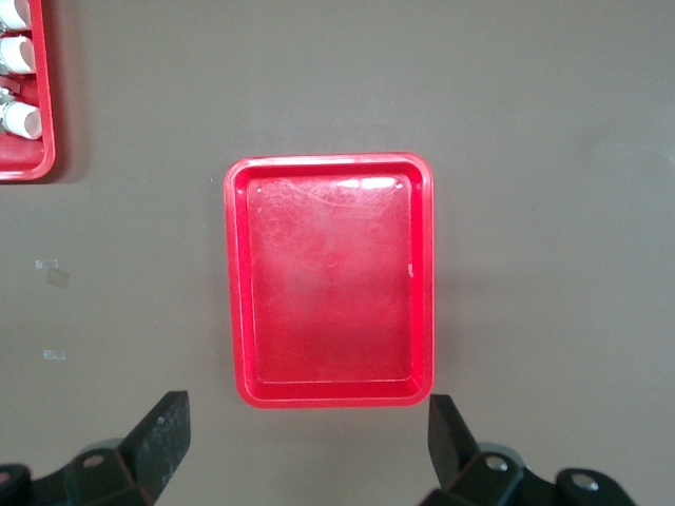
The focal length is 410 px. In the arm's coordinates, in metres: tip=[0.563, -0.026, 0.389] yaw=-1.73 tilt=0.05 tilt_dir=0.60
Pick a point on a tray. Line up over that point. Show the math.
Tray: pixel (329, 280)
Where the gripper would land: (338, 274)
Gap right in the image ≈ -0.013 m
Gap up in the image ≈ -0.008 m
Image right, in the arm's axes = (cos(yaw), sin(yaw)) = (cos(-1.73), sin(-1.73)) = (-0.159, -0.987)
Image up, in the arm's axes = (-sin(yaw), cos(yaw)) = (0.987, -0.159)
Move = gap right · image right + gap up · image up = -0.013 · (-0.159, -0.987) + (-0.008) · (0.987, -0.159) = (-0.006, 0.014) m
New position = tip + move = (0.563, -0.026) + (-0.006, 0.014) = (0.557, -0.012) m
Length of the move = √((-0.006)² + 0.014²) = 0.015 m
Already lined up (within 0.02 m)? 0.015 < 0.02, so yes
